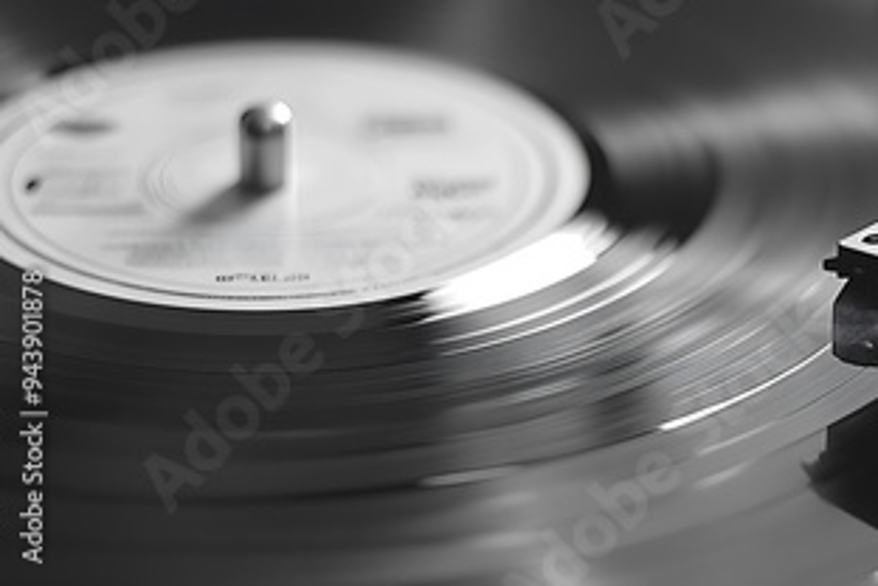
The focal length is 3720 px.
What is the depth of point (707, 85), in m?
0.61
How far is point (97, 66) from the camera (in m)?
0.61
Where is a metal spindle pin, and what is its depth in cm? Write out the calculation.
Position in the image: (265, 147)
Endpoints: (260, 192), (271, 102)
Apparent span = sqrt((271 - 260)^2 + (192 - 102)^2) = 91 px
True span: about 1.4 cm
Distance = focal length * true span / apparent span = 3720 * 1.4 / 91 = 57.2 cm
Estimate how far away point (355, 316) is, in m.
0.54
